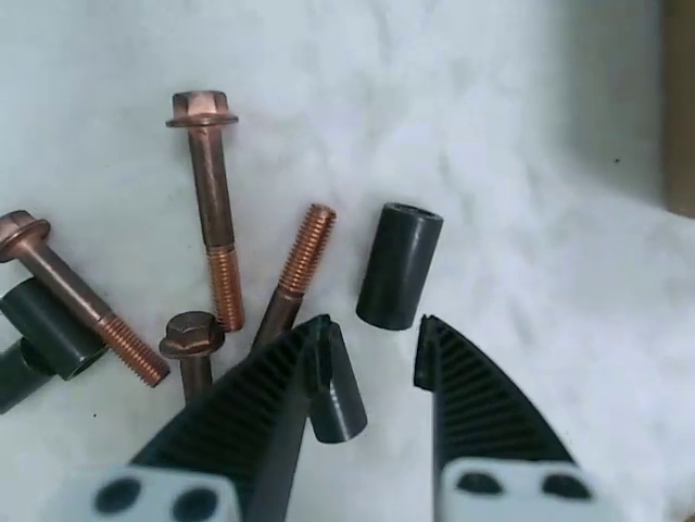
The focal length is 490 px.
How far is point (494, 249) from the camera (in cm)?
15.0
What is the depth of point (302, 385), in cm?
11.9
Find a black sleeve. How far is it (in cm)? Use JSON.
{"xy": [400, 264], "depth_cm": 14.0}
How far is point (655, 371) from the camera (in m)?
0.151
